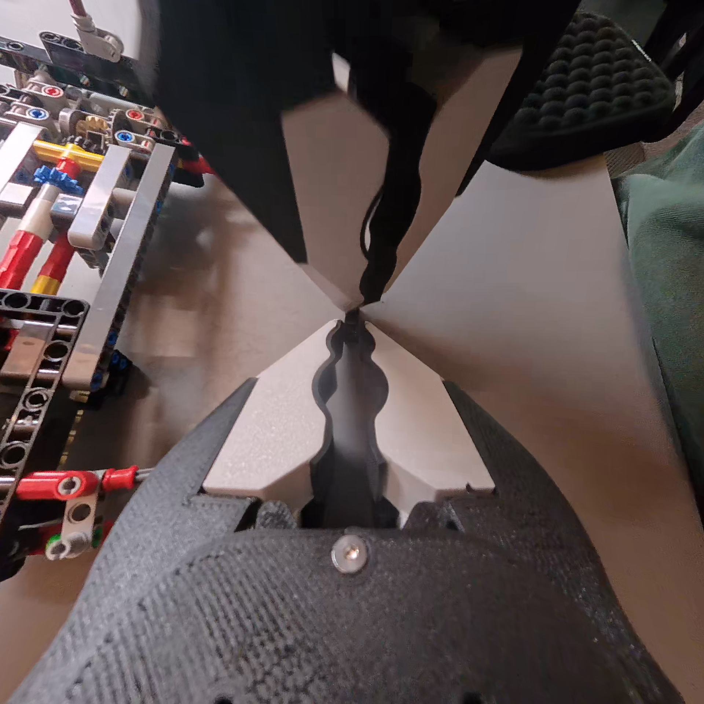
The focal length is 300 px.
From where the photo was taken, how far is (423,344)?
0.161 m

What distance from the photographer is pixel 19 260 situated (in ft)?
0.344

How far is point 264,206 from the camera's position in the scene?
65 millimetres

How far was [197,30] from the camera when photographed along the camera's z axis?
38 mm

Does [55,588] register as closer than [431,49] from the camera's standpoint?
No

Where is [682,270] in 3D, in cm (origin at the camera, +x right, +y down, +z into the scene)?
(16.3, -4.0, 14.6)

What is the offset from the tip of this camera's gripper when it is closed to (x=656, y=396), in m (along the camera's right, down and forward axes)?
(0.168, 0.039, 0.010)

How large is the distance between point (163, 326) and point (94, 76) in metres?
0.118

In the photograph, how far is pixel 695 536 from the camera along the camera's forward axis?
14.1 centimetres

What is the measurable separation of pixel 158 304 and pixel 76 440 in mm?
72

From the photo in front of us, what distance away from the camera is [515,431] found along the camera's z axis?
15.0cm

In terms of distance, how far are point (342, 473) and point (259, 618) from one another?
3.80 inches

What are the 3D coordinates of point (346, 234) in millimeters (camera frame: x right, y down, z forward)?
(-2, -34, 86)

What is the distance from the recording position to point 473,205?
0.194 metres

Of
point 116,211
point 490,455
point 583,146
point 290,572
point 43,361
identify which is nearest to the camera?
point 290,572

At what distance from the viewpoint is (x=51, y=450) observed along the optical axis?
9.5 cm

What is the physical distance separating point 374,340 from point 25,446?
113 mm

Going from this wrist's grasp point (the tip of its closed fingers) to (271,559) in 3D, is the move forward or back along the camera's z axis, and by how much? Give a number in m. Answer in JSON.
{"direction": "back", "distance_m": 0.103}

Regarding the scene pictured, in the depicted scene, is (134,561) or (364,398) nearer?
(134,561)

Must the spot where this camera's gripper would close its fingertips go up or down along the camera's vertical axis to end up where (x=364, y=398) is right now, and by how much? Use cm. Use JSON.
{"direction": "down", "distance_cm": 3.8}

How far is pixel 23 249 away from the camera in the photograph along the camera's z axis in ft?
0.348

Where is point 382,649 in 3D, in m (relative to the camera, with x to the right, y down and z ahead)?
(0.004, 0.041, 0.041)

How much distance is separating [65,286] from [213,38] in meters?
0.173

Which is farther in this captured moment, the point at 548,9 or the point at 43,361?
the point at 43,361

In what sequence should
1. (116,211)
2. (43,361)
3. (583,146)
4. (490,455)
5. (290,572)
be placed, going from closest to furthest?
(290,572), (490,455), (43,361), (116,211), (583,146)

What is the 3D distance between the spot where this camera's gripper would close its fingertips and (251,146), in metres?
0.103

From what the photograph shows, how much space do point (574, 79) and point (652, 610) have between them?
0.320 metres
